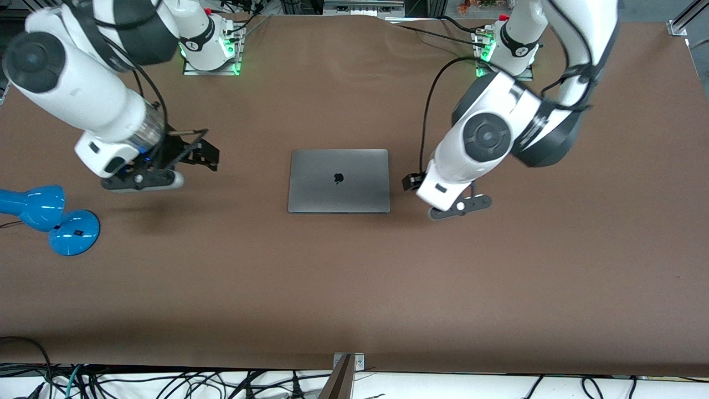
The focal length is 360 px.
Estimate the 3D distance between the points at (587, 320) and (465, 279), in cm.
34.5
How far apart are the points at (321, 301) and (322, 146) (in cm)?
48.3
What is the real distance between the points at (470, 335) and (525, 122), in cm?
66.4
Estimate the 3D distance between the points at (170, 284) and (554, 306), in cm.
108.0
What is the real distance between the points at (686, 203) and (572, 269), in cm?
43.8
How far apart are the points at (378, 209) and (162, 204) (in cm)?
65.9
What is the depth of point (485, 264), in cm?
104.3
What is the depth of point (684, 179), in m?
1.130
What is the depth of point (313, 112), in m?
1.205
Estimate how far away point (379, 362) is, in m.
0.959
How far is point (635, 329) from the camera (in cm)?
98.9
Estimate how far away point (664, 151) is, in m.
1.164
